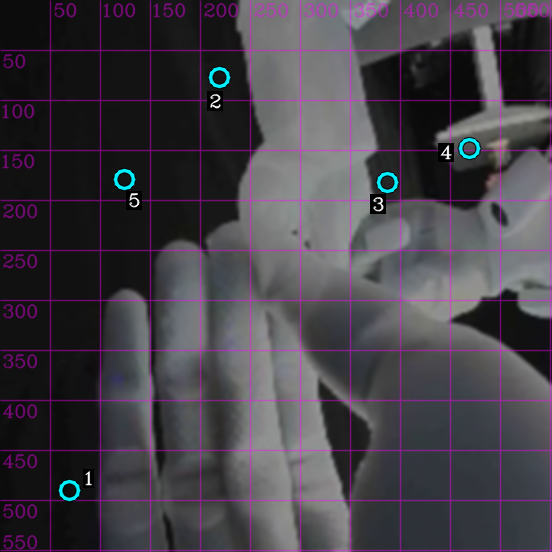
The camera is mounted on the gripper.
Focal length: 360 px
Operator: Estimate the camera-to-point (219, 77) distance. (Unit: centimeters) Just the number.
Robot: 79.9
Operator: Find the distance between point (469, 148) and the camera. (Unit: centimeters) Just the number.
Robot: 163.7
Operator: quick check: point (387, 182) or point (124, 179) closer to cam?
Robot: point (124, 179)
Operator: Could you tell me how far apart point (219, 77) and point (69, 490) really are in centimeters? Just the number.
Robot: 70.6
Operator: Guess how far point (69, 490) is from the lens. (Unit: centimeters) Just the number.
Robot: 42.4
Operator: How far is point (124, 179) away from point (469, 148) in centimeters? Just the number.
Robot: 165.8
